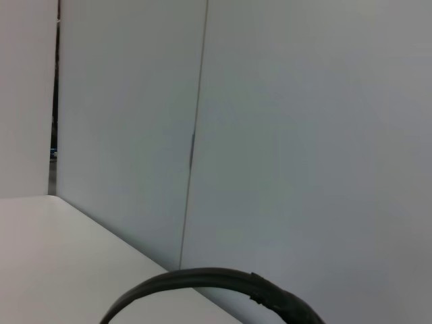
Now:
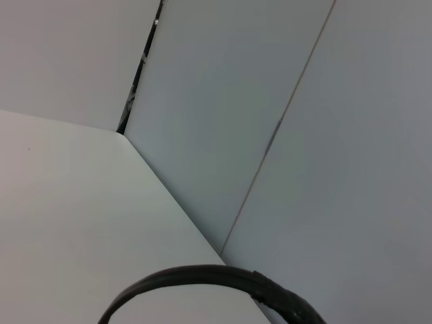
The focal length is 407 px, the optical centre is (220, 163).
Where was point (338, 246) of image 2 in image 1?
[273, 226]
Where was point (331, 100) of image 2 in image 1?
[229, 101]
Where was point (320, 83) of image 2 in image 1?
[216, 90]
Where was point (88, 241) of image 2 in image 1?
[40, 302]
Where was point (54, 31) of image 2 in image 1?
out of view
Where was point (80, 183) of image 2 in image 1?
[20, 252]
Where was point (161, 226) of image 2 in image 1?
[113, 267]
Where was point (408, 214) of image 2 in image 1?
[318, 177]
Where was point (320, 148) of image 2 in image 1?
[233, 147]
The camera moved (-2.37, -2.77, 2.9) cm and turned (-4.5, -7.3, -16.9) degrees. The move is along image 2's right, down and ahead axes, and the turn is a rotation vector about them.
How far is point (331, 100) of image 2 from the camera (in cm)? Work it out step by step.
In image 1: (229, 101)
Lens distortion: small
With the camera's turn undone = (229, 101) rotated by (4.5, 7.3, 16.9) degrees = (304, 80)
Shift in x = 304 − 331 = -27 px
Pixels from centre = 304 − 220 = 84 px
Depth = (focal length × move right − pixels from centre × move ahead) ÷ shift = (407 × (-2.37) − 84 × 2.9) ÷ (-27) = (-964.59 − 243.6) ÷ (-27) = -1208.19 ÷ (-27) = 44.7 cm
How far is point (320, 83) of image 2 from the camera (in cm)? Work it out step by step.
In image 1: (216, 90)
Lens distortion: small
With the camera's turn undone = (216, 90) rotated by (4.5, 7.3, 16.9) degrees = (295, 66)
Shift in x = 295 − 320 = -25 px
Pixels from centre = 295 − 220 = 75 px
Depth = (focal length × move right − pixels from centre × move ahead) ÷ shift = (407 × (-2.37) − 75 × 2.9) ÷ (-25) = (-964.59 − 217.5) ÷ (-25) = -1182.09 ÷ (-25) = 47.3 cm
